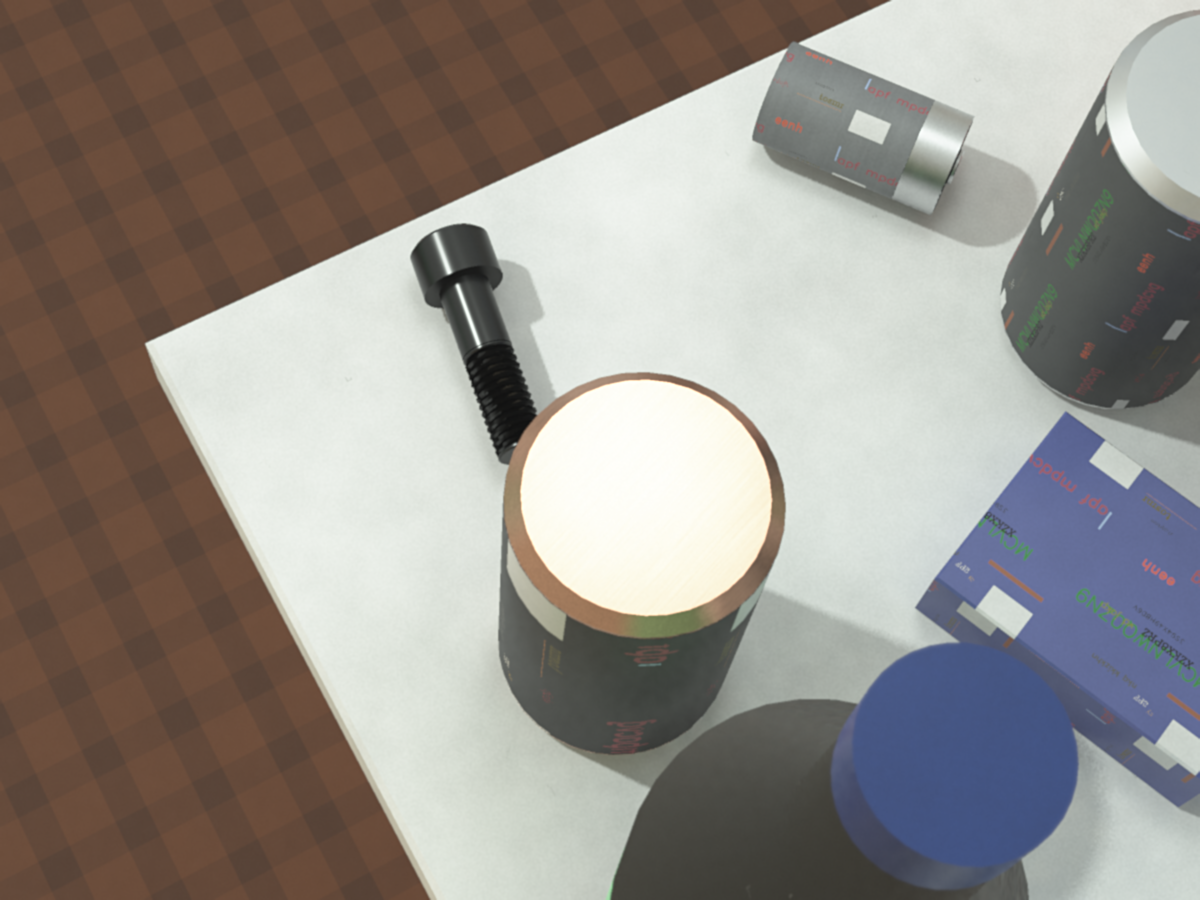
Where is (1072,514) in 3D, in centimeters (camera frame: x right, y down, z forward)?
(13.4, 1.8, 57.4)

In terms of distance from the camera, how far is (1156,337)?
567 millimetres

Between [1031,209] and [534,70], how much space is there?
98.6cm

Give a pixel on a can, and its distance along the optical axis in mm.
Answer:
[632,558], 463 mm

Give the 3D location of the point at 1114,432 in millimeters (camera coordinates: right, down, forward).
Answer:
(156, -5, 616)

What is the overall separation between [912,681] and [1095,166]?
29.5 centimetres

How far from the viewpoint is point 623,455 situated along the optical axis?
1.550 feet

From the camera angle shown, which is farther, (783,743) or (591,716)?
(591,716)

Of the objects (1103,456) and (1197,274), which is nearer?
(1197,274)

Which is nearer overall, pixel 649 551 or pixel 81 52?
pixel 649 551

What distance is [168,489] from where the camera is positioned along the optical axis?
144.0cm

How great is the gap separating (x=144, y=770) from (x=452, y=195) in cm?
48.5

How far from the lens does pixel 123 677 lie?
1.388 m

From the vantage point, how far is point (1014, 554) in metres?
0.569

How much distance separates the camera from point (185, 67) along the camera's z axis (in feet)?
5.150

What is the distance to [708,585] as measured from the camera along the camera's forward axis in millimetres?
462

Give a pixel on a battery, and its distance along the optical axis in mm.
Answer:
(862, 128), 616 mm

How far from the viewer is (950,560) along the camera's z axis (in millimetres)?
568

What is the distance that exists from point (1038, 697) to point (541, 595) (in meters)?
0.208
